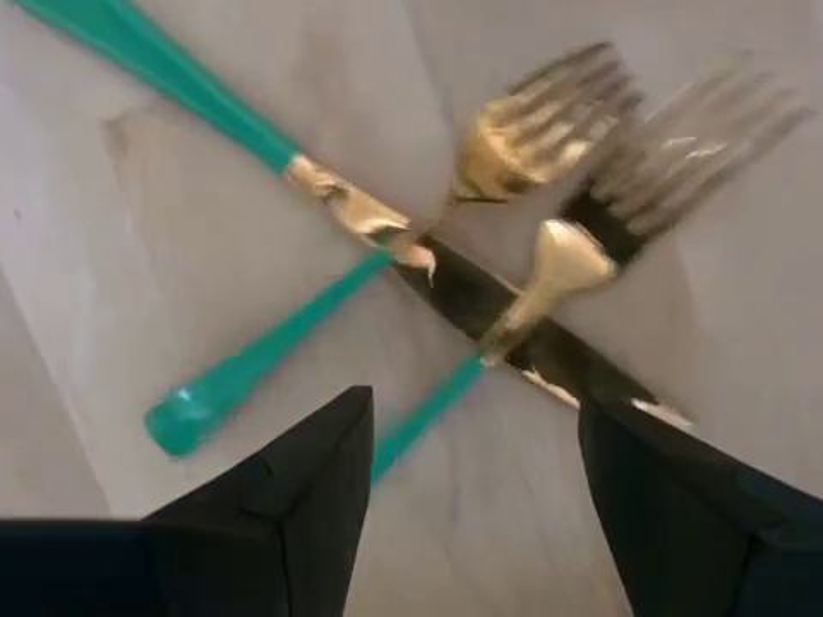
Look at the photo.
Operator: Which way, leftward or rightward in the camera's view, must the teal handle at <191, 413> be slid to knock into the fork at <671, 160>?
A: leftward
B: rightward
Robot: B: rightward
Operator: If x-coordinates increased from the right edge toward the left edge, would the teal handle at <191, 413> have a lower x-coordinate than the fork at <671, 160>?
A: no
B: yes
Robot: A: no
